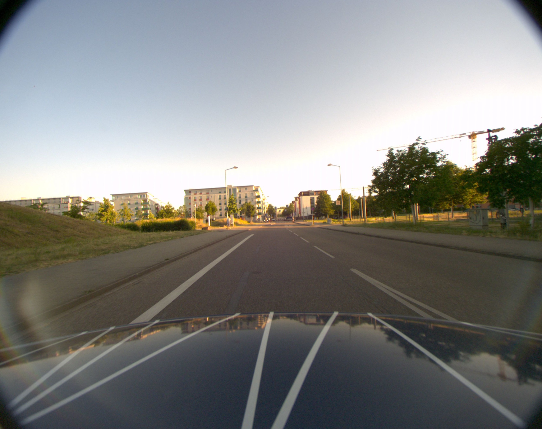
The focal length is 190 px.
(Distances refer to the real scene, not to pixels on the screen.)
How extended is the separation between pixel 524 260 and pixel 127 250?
16009 millimetres

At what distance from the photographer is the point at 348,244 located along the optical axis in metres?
11.2

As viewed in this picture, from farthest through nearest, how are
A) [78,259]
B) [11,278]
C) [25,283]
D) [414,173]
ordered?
[414,173], [78,259], [11,278], [25,283]

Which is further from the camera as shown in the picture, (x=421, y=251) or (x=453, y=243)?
(x=453, y=243)

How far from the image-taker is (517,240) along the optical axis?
8.95 meters

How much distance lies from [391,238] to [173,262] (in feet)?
41.8

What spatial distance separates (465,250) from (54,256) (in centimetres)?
1781

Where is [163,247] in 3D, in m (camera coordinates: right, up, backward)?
(-6.14, -1.73, -10.74)

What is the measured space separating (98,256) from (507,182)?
67.4 ft

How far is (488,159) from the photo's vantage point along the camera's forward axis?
10.1m

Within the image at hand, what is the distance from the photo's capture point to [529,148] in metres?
9.57

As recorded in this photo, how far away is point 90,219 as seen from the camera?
19.3m

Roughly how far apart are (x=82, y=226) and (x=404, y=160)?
2957 cm

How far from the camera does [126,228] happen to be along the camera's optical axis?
2463cm

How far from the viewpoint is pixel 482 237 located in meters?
10.8

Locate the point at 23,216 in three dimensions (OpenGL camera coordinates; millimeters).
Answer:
(-18516, -21, -14202)

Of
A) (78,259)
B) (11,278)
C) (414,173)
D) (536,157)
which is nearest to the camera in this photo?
(11,278)

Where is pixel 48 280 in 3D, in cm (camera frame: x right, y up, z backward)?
(-615, -174, -525)

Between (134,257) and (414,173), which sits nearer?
(134,257)

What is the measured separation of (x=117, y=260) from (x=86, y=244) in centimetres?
721

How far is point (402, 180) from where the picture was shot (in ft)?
62.8

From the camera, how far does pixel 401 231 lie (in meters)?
15.3

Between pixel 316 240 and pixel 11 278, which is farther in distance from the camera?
pixel 316 240
